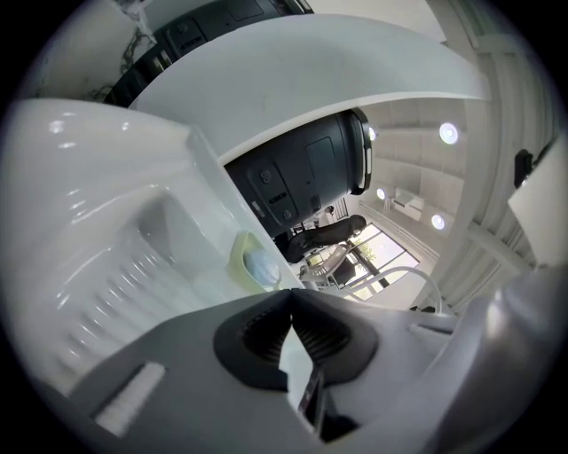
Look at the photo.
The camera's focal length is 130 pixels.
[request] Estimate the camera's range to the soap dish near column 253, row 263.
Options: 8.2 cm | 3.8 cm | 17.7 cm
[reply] 17.7 cm
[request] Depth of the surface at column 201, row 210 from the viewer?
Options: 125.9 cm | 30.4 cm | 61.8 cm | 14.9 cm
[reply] 14.9 cm
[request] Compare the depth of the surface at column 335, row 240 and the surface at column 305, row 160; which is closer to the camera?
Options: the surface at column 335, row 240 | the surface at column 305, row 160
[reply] the surface at column 305, row 160
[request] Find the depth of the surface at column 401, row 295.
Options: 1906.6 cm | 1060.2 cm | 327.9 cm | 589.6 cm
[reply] 327.9 cm
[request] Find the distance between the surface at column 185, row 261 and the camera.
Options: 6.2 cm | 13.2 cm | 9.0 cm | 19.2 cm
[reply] 13.2 cm
